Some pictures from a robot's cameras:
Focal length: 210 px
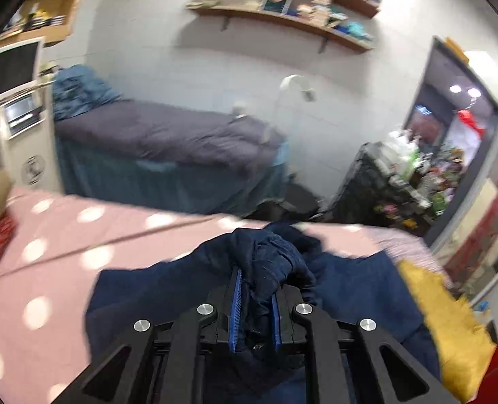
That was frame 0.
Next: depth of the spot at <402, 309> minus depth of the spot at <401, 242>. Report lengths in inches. approx. -12.2 inches
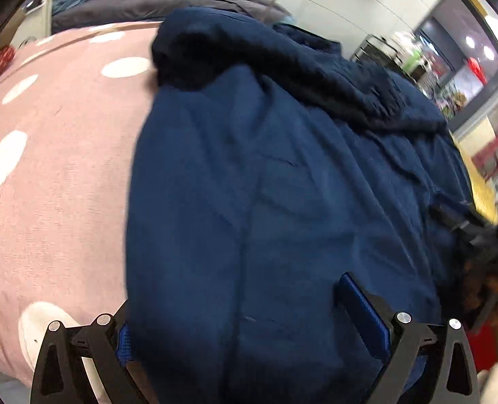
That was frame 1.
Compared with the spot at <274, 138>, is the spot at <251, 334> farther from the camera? nope
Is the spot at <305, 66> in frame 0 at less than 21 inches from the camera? nope
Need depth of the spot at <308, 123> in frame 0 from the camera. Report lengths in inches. approx. 54.3 inches
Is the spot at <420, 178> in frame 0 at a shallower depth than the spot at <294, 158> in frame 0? yep
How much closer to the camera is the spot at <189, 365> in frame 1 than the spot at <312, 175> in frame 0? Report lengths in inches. 58.8 inches
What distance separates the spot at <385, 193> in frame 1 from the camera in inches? approx. 8.0 inches
